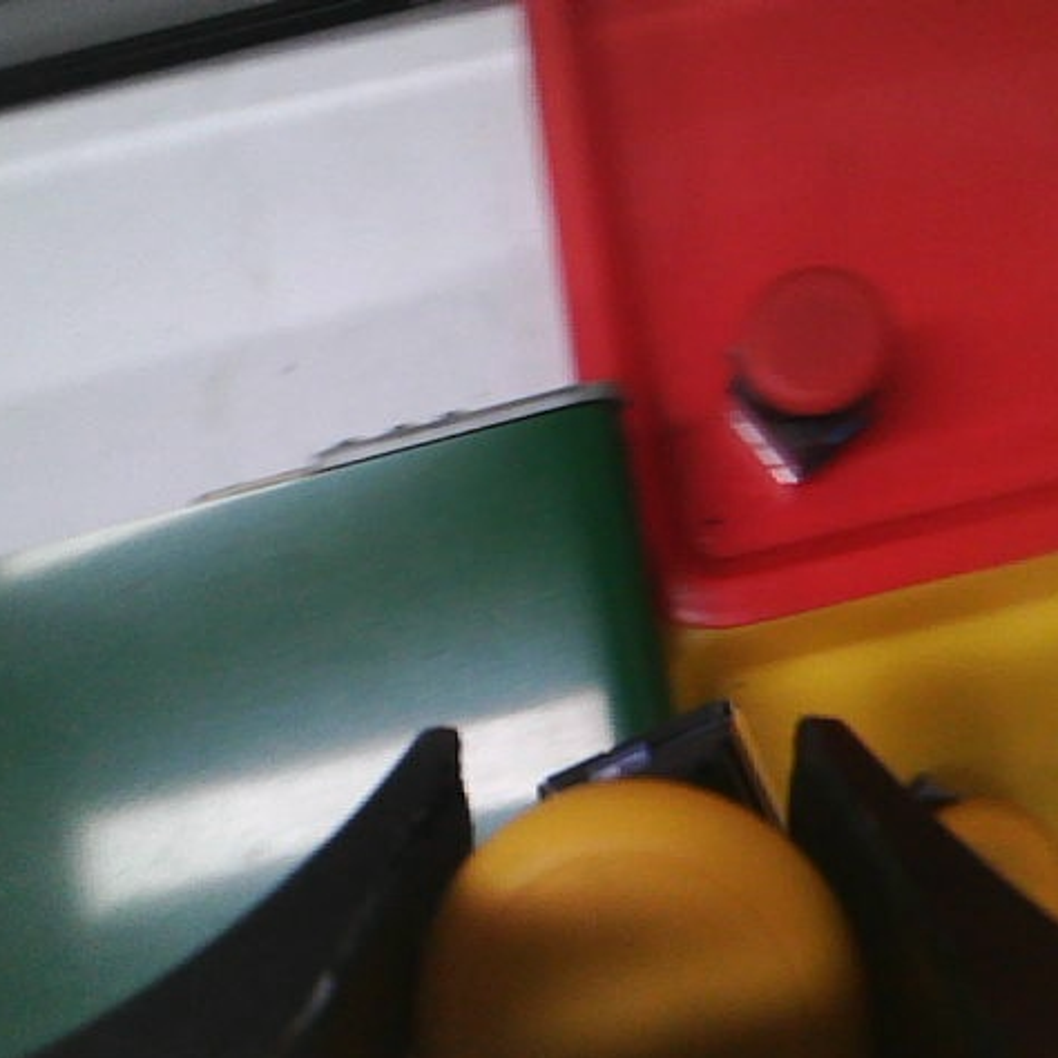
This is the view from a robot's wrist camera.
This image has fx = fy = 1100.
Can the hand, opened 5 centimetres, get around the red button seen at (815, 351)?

yes

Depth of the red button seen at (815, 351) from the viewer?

27.2 centimetres

